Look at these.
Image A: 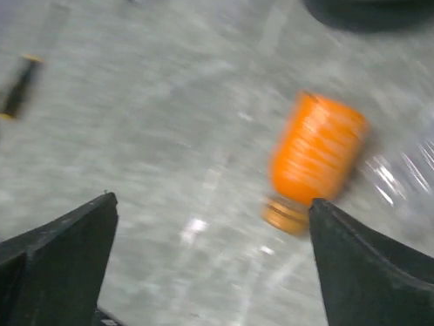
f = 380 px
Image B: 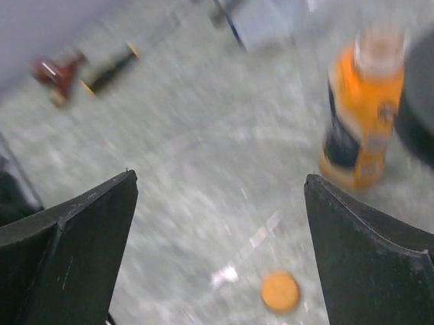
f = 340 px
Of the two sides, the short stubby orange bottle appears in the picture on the right.
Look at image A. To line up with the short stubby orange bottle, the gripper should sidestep right.
